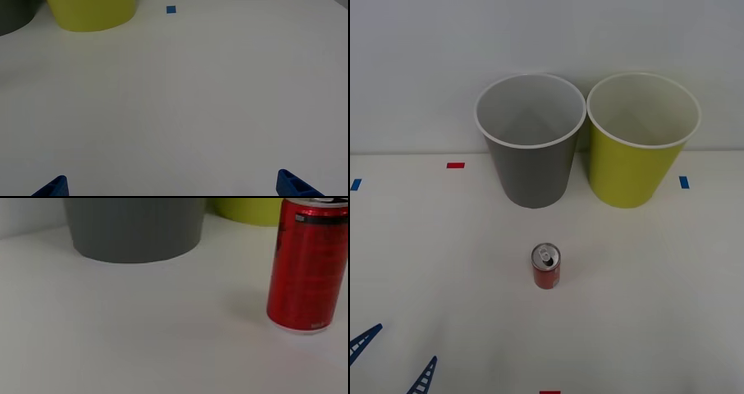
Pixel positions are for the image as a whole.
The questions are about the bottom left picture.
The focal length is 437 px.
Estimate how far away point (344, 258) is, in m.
0.309
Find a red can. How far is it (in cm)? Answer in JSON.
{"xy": [312, 258], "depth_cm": 30.5}
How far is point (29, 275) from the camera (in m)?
0.461
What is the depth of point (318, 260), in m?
0.305
